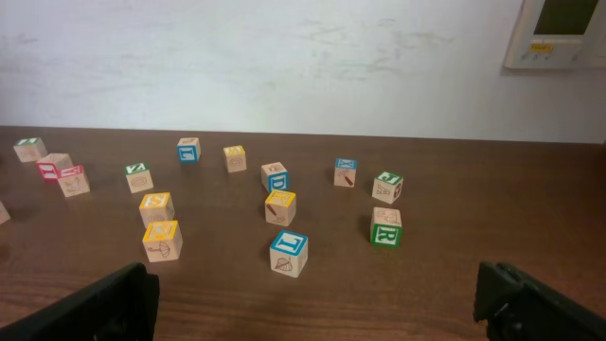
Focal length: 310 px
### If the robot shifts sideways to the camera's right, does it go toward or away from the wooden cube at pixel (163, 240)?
away from

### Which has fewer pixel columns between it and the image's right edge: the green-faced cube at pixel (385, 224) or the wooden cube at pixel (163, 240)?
the green-faced cube

